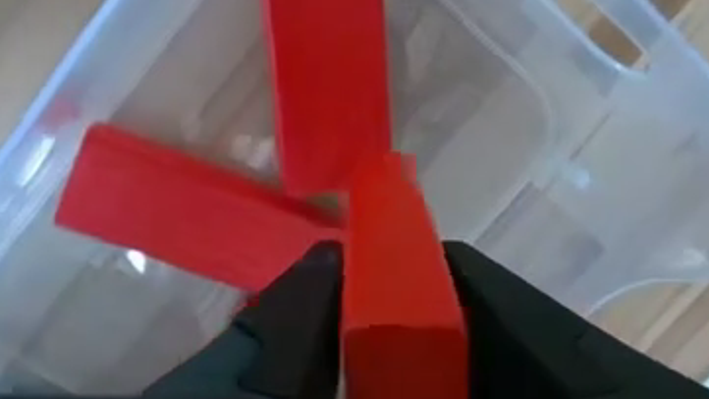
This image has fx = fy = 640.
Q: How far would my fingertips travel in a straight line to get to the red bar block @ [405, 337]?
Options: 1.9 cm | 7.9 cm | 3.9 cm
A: 3.9 cm
